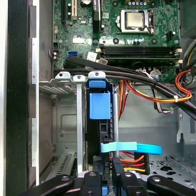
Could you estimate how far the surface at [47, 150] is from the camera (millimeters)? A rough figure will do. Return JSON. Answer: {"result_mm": 256}
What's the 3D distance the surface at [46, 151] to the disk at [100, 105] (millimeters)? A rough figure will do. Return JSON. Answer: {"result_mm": 146}
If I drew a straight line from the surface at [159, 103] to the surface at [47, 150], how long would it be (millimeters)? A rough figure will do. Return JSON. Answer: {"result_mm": 195}
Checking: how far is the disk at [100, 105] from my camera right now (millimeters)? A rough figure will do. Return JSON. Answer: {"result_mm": 162}
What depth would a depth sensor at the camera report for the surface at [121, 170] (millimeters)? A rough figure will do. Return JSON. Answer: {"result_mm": 119}
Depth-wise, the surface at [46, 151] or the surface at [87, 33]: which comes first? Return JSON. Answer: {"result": "surface at [46, 151]"}
